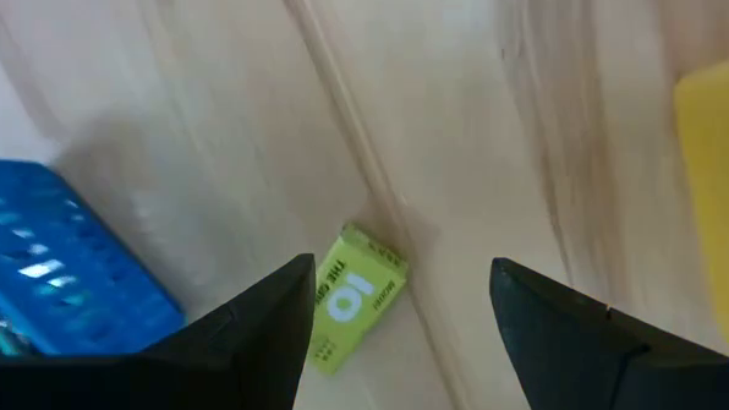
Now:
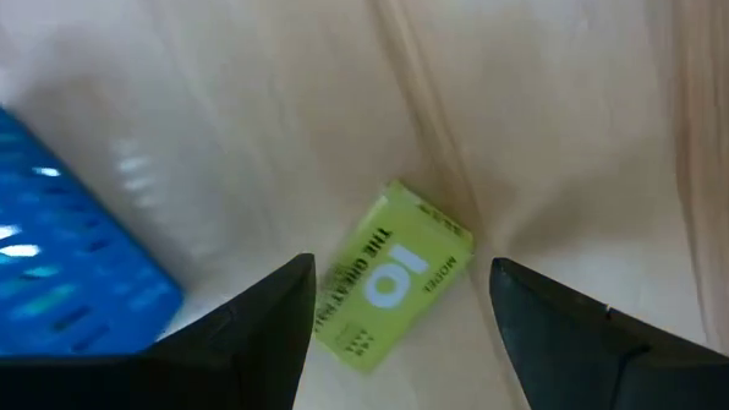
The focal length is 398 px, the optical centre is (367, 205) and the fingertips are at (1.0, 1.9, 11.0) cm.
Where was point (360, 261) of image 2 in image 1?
[324, 285]
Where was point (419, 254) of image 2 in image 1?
[368, 279]
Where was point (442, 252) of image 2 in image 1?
[384, 278]
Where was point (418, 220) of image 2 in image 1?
[367, 254]
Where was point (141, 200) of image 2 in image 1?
[152, 239]
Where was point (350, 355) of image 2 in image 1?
[318, 360]
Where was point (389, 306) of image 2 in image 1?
[346, 320]
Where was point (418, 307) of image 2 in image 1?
[369, 321]
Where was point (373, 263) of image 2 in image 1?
[333, 287]
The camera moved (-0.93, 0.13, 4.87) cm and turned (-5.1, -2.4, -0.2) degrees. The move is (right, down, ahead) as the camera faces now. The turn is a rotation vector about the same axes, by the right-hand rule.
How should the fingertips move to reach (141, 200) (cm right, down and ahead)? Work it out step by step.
Same point in image 1: (152, 239)
Lens distortion: small
Corrected for the turn = (152, 239) rotated by (5.1, 2.4, 0.2) degrees = (174, 202)
Disparity in x = 174 − 141 = 33 px
Pixels from centre = 174 − 367 = -193 px
Depth = (focal length × move right − pixels from centre × move ahead) / disparity = (398 × (-0.93) − (-193) × 4.87) / 33 = (-370.14 − (-939.91)) / 33 = 569.77 / 33 = 17.3 cm
Right of the camera = (x − centre x) × depth / focal length = (141 − 367) × 17.3 / 398 = -9.8 cm
Down from the camera = (y − centre y) × depth / focal length = (200 − 205) × 17.3 / 398 = -0.2 cm
Offset = (right, down, depth) − fingertips = (-9.8, -0.2, 17.3) − (1.0, 1.9, 11.0) = (-10.8, -2.1, 6.3) cm
Between the fingers? no
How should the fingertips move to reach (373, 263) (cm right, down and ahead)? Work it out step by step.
Same point in image 1: (333, 287)
Lens distortion: small
Corrected for the turn = (333, 287) rotated by (5.1, 2.4, 0.2) degrees = (350, 250)
Disparity in x = 350 − 373 = -23 px
Pixels from centre = 350 − 367 = -17 px
Depth = (focal length × move right − pixels from centre × move ahead) / disparity = (398 × (-0.93) − (-17) × 4.87) / (-23) = (-370.14 − (-82.79)) / (-23) = -287.35 / (-23) = 12.5 cm
Right of the camera = (x − centre x) × depth / focal length = (373 − 367) × 12.5 / 398 = 0.2 cm
Down from the camera = (y − centre y) × depth / focal length = (263 − 205) × 12.5 / 398 = 1.8 cm
Offset = (right, down, depth) − fingertips = (0.2, 1.8, 12.5) − (1.0, 1.9, 11.0) = (-0.8, -0.1, 1.5) cm
Between the fingers? maybe
